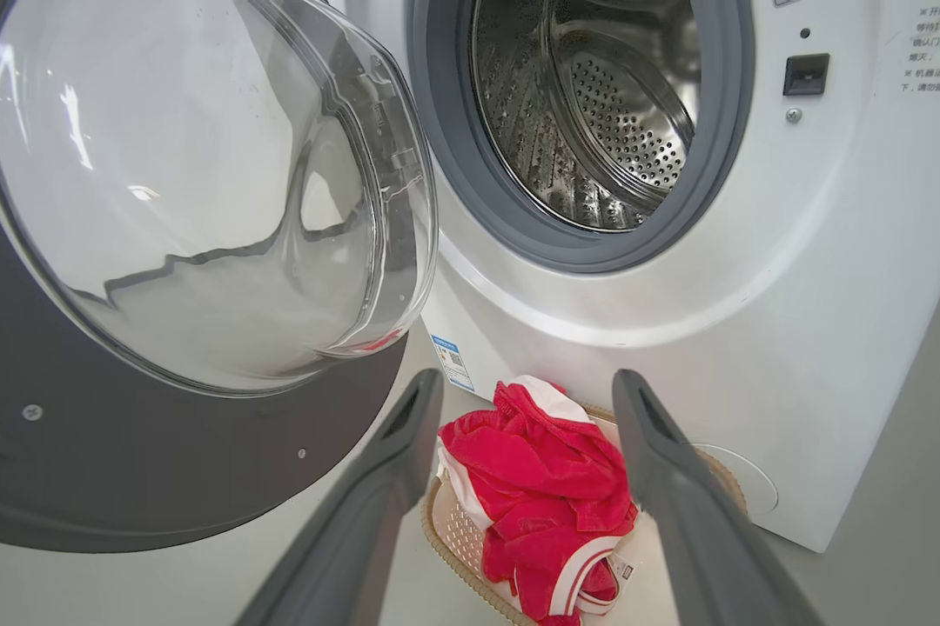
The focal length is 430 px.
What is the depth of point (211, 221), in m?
0.219
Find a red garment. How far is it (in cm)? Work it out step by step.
Position in the image: (547, 470)
Endpoints: (511, 385), (577, 591)
Size in the image = sqrt((577 - 511)^2 + (591 - 385)^2) = 216 px
Real size ≈ 21.8 cm
Distance = focal length * real size / size in the image = 430 * 21.8 / 216 = 43.4 cm
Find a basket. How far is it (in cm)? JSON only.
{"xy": [458, 533], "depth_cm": 45.7}
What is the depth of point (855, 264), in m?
0.267
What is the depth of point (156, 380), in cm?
22.3
